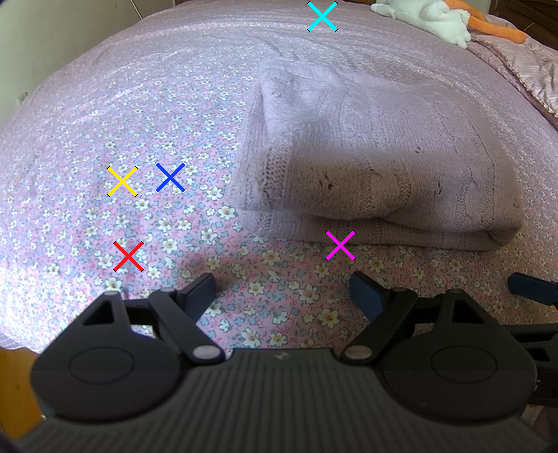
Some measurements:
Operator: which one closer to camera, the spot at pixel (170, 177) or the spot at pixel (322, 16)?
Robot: the spot at pixel (170, 177)
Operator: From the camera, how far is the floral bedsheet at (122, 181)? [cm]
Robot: approx. 20.4 cm
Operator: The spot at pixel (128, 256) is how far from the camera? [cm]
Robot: approx. 16.2 cm
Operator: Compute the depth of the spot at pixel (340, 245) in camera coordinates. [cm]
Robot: approx. 16.9 cm
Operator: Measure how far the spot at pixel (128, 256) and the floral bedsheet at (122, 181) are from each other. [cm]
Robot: approx. 8.2 cm
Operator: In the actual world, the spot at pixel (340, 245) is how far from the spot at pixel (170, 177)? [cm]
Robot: approx. 14.8 cm
